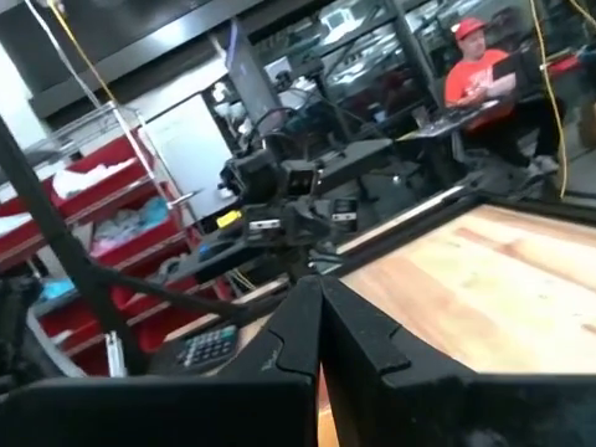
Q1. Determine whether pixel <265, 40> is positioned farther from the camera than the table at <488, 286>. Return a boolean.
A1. True

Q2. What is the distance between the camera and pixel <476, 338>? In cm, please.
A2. 42.7 cm.

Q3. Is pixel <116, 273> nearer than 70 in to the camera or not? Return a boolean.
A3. True

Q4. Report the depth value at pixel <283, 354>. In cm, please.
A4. 6.4 cm.

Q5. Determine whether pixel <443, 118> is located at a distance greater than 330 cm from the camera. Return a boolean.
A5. False

